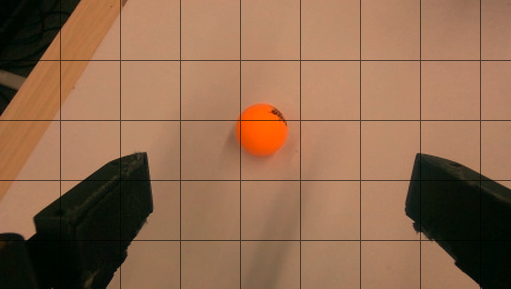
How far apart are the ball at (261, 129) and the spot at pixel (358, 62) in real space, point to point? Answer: 4.7 inches
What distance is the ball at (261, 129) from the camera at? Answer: 7.6 inches
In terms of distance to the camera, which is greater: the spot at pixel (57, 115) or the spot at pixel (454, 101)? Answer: the spot at pixel (57, 115)
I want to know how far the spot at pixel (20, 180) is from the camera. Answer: 10.4 inches
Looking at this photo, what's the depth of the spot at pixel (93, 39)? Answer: 12.8 inches
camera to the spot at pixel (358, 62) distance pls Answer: 9.4 inches
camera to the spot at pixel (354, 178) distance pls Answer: 8.1 inches
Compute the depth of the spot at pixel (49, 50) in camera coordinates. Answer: 13.2 inches
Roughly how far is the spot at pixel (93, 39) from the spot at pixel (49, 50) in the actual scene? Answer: 2.5 inches
